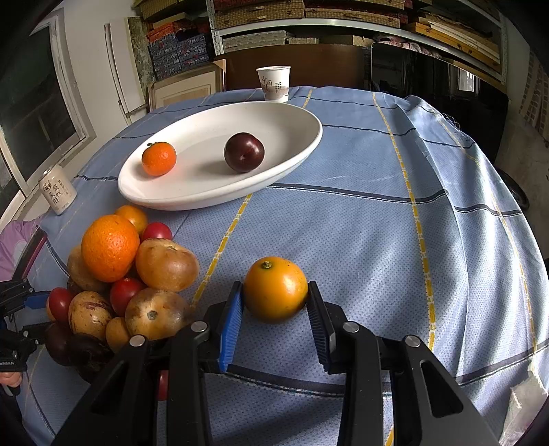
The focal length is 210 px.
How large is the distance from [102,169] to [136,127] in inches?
8.98

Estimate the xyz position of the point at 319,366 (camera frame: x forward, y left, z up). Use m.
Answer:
(0.102, -0.025, -0.075)

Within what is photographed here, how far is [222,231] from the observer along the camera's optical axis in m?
0.175

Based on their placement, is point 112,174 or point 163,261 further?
point 112,174

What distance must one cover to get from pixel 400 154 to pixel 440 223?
133mm

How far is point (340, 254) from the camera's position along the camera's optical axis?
150 millimetres

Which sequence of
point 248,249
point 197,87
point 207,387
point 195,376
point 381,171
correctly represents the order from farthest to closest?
1. point 197,87
2. point 381,171
3. point 248,249
4. point 207,387
5. point 195,376

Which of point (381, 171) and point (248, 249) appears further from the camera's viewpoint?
point (381, 171)

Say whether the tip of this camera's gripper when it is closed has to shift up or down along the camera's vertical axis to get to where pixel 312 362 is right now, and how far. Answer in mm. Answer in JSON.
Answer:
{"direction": "down", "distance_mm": 36}

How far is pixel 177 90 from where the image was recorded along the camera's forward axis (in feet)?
3.586

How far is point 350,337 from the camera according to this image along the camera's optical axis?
0.074m

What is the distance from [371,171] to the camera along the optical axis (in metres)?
0.212

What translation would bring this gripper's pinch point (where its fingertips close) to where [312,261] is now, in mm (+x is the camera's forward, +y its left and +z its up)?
(20, -25, 17)

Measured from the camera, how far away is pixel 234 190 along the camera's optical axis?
0.498ft

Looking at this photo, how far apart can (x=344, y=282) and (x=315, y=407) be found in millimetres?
83

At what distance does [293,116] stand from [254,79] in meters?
1.099

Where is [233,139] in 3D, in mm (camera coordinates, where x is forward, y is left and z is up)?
(189, 42, 92)

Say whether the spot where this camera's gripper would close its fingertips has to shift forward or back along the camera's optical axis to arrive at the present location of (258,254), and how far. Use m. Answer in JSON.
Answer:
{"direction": "forward", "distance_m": 0.028}

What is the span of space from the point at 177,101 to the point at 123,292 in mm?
1516

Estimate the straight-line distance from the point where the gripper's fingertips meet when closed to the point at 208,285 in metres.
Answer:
0.051

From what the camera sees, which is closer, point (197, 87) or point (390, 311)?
point (390, 311)

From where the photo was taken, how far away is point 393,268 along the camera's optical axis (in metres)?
0.136

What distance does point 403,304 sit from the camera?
115mm

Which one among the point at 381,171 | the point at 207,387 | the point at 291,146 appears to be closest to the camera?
the point at 207,387

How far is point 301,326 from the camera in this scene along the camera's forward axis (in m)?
0.120

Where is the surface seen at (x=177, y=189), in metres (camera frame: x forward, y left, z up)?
(0.209, 0.108, 0.049)

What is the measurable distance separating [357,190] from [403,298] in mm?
114
